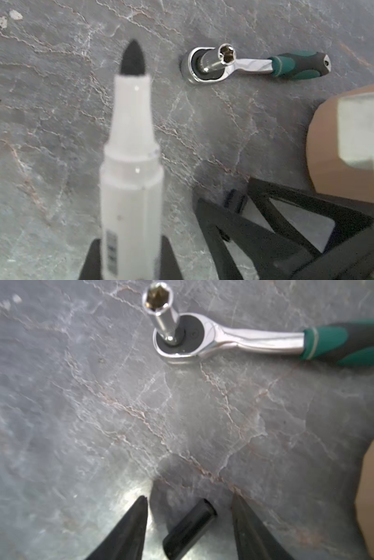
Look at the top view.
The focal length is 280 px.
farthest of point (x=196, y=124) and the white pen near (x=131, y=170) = point (x=196, y=124)
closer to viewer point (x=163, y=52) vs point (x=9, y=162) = point (x=9, y=162)
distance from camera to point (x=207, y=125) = 22.9 cm
